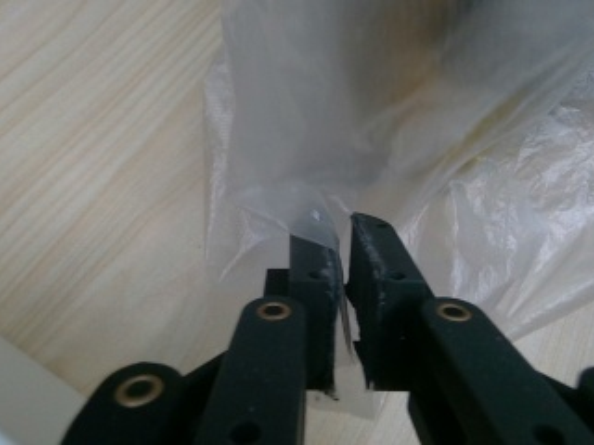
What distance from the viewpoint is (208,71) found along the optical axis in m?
0.19

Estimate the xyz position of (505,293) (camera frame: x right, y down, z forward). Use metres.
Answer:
(0.082, 0.028, 0.156)

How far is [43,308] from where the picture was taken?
153 mm

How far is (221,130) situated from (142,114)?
4.1 centimetres

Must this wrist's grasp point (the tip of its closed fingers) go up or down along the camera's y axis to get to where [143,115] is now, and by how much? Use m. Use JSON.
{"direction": "up", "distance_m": 0.056}

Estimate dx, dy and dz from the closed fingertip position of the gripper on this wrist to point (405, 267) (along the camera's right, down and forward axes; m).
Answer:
(0.010, 0.001, -0.034)

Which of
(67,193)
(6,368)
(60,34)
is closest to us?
(6,368)

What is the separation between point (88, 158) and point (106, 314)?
0.227 feet

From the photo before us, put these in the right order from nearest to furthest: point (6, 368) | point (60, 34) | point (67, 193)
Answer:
point (6, 368) → point (67, 193) → point (60, 34)

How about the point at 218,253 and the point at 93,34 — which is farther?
the point at 93,34

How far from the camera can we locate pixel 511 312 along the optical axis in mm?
154

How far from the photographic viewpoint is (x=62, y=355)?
14.7 centimetres

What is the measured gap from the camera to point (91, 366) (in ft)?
0.48

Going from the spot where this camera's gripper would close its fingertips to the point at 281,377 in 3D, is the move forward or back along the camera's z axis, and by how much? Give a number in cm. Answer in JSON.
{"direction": "back", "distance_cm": 6.0}

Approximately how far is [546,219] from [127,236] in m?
0.17

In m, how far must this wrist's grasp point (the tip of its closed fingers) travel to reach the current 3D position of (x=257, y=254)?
0.05

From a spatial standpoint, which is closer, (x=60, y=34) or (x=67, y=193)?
(x=67, y=193)

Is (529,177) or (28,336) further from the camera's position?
(529,177)

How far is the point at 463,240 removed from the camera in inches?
6.34

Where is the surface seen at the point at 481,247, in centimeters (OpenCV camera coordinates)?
(7.4, 1.0, 16.1)

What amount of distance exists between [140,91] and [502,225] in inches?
6.73

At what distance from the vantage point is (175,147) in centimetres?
17.9

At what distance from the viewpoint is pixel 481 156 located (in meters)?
0.17

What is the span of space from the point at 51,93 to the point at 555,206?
23.0 centimetres

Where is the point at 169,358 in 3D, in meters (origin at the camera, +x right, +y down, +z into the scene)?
(-0.046, 0.050, 0.148)

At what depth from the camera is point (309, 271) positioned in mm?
82

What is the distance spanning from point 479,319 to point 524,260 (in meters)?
0.11
